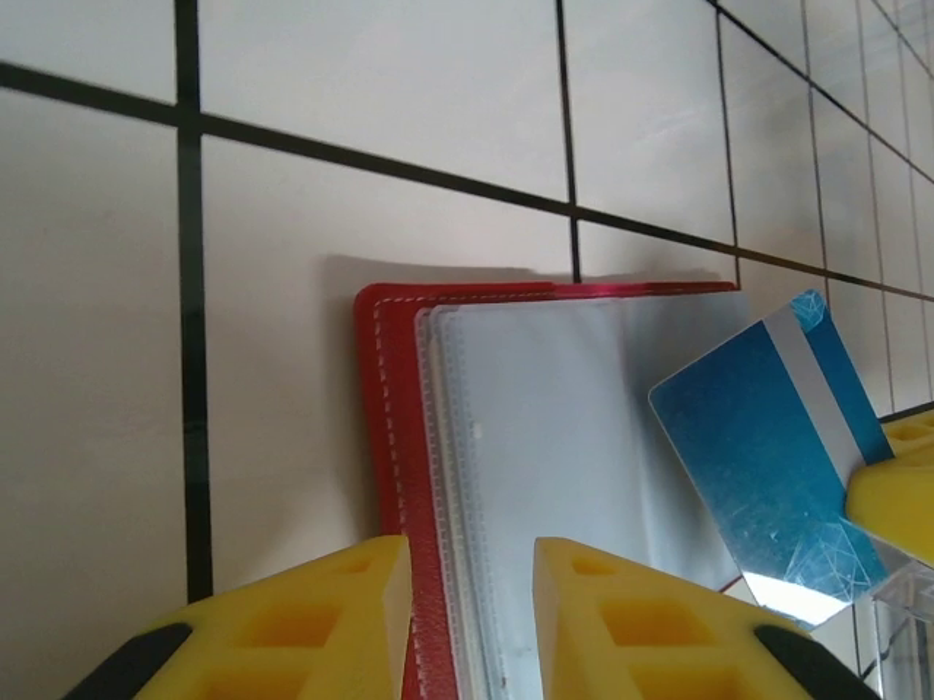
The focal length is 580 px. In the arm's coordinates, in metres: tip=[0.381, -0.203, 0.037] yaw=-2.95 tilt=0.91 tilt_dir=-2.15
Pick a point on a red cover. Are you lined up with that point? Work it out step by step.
Red cover: pixel (387, 309)
Spot straight below the gripper: (408, 547)
Offset right in the image ≈ -0.006 m
Offset up in the image ≈ 0.044 m
Image right, in the arm's axes = (cos(yaw), sin(yaw)) = (cos(-2.95), sin(-2.95)) = (-0.982, -0.190)
Image up, in the arm's axes = (-sin(yaw), cos(yaw)) = (0.190, -0.982)
Move = offset right * image right + offset up * image up = -0.006 * (-0.982, -0.190) + 0.044 * (0.190, -0.982) = (0.014, -0.042) m
New position = tip + move = (0.381, -0.203) + (0.014, -0.042) = (0.395, -0.245) m
Distance to move = sqrt(0.014^2 + (-0.042)^2) = 0.044 m
Lined up (within 0.02 m)? 0.044 >= 0.02, so no
